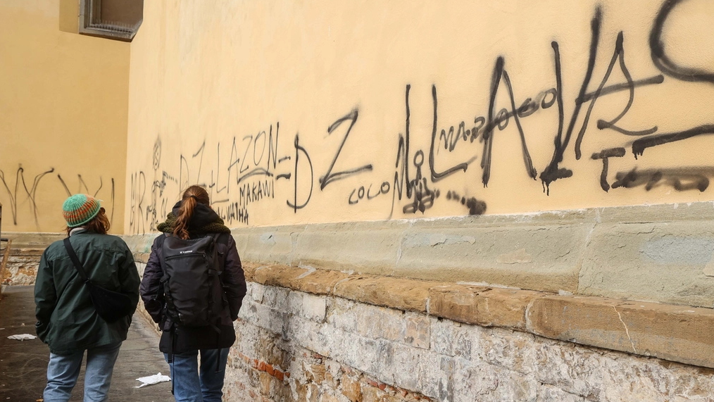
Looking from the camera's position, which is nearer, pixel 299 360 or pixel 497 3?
pixel 497 3

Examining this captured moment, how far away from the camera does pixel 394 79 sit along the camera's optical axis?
3.48m

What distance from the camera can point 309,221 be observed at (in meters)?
4.45

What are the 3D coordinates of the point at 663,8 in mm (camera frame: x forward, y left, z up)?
(2012, -1033, 647)

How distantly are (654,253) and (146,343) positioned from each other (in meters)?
6.85

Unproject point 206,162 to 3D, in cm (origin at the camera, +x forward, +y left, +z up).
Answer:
(702, 169, 44)

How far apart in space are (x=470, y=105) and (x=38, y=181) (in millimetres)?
12441

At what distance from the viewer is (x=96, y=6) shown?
14.1 m

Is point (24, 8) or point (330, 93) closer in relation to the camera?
point (330, 93)

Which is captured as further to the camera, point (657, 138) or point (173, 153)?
point (173, 153)

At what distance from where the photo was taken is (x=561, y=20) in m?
2.39

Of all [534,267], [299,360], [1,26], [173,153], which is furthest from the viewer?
[1,26]

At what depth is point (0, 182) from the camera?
41.6 feet

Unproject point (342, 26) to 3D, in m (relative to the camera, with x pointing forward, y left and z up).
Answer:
(4.09, 0.09, 1.16)

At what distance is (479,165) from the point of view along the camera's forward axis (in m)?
2.79

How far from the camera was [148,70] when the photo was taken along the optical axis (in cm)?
1128

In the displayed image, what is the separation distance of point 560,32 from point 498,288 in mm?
1055

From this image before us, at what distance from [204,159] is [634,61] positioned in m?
5.69

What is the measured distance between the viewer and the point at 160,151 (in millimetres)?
9728

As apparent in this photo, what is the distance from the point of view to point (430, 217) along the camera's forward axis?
309 centimetres

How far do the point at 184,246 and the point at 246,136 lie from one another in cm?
233

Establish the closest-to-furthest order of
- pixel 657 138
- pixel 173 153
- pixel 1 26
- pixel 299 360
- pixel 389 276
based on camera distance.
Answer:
pixel 657 138 < pixel 389 276 < pixel 299 360 < pixel 173 153 < pixel 1 26

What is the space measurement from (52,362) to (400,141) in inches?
98.1
